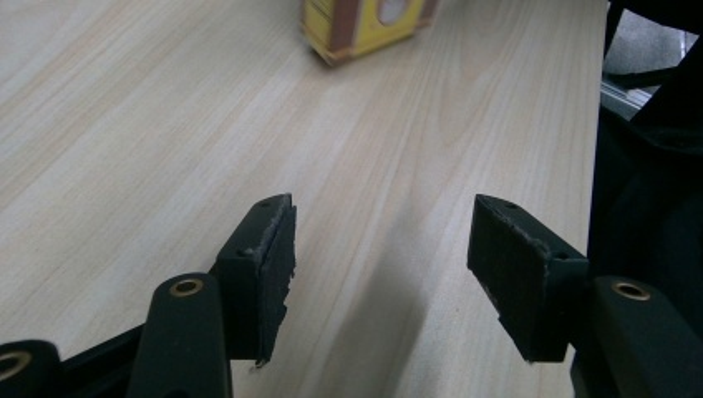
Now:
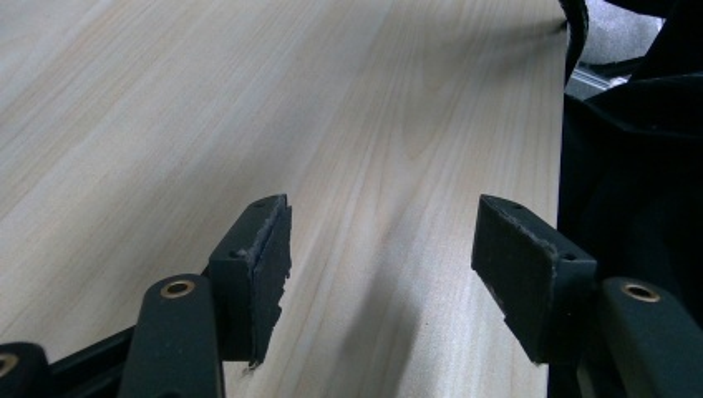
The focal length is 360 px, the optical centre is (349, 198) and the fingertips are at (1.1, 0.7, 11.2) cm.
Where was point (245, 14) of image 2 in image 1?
out of view
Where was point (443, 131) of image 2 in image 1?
[479, 120]
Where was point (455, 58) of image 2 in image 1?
[492, 48]
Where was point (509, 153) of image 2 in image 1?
[545, 146]
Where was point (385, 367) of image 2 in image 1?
[389, 362]
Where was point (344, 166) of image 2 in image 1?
[378, 149]
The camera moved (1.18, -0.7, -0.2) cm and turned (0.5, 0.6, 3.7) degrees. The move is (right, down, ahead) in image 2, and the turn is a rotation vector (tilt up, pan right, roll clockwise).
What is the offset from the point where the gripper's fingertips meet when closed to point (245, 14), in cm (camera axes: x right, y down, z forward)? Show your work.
Same point in image 1: out of view, so can't triangulate
Estimated depth ≈ 18.0 cm
Right of the camera = (x - centre x) · depth / focal length = (245 - 349) · 18.0 / 360 = -5.2 cm
Down from the camera = (y - centre y) · depth / focal length = (14 - 198) · 18.0 / 360 = -9.2 cm
From the fingertips = (right, down, depth) - fingertips = (-5.2, -9.2, 18.0) - (1.1, 0.7, 11.2) = (-6.3, -9.9, 6.8) cm
Would closing now pinch that exact spot? no
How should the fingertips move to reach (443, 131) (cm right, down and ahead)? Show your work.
Same point in image 1: (479, 120)
Lens distortion: small
Corrected for the turn = (479, 120) rotated by (-0.5, -0.6, -3.7) degrees = (469, 116)
Shift in x = 469 - 443 = 26 px
Pixels from centre = 469 - 349 = 120 px
Depth = (focal length · move right - pixels from centre · move ahead) / shift = (360 · 1.18 - 120 · (-0.2)) / 26 = (424.8 - (-24)) / 26 = 448.8 / 26 = 17.3 cm
Right of the camera = (x - centre x) · depth / focal length = (443 - 349) · 17.3 / 360 = 4.5 cm
Down from the camera = (y - centre y) · depth / focal length = (131 - 198) · 17.3 / 360 = -3.2 cm
From the fingertips = (right, down, depth) - fingertips = (4.5, -3.2, 17.3) - (1.1, 0.7, 11.2) = (3.4, -3.9, 6.1) cm
Would closing now pinch that exact spot? no
